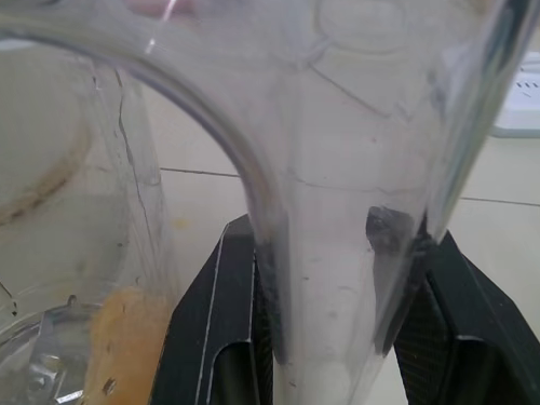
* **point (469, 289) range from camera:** 6.7 cm
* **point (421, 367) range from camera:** 6.9 cm
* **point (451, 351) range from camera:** 6.1 cm
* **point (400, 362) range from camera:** 7.8 cm
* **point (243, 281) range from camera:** 6.8 cm
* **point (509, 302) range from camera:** 6.6 cm
